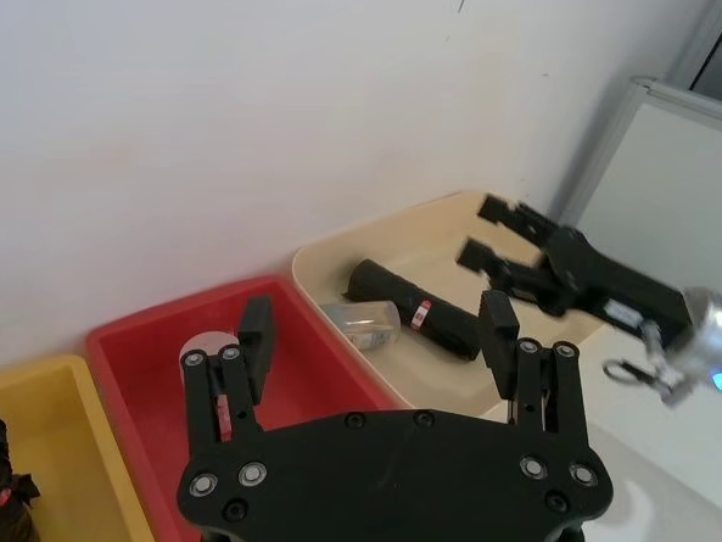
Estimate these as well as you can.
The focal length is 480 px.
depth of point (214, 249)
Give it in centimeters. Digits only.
42.9
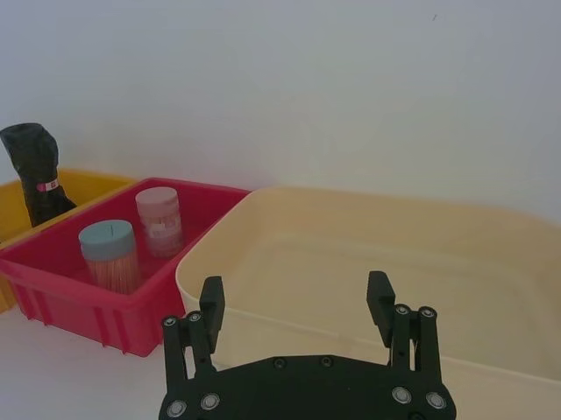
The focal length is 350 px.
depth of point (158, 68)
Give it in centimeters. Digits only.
45.6
